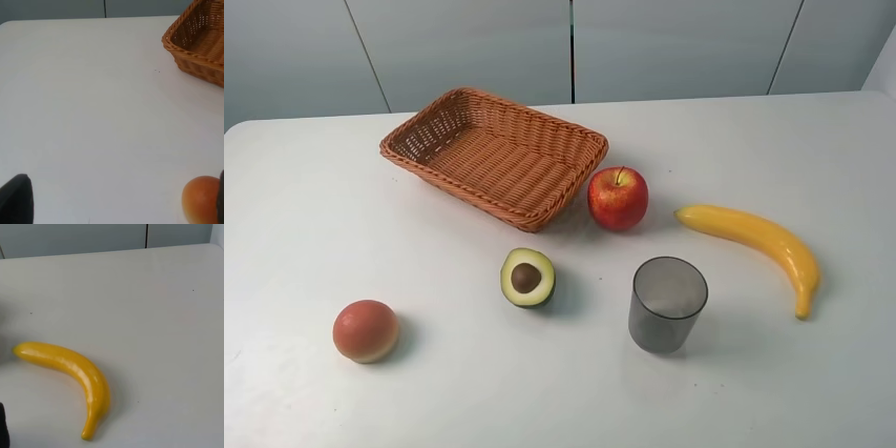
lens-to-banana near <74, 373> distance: 41.6 cm
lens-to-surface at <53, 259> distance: 63.5 cm
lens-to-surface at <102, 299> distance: 54.9 cm
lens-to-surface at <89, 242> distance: 78.6 cm
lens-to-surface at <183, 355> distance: 46.4 cm
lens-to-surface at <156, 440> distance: 37.7 cm
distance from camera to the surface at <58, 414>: 40.1 cm
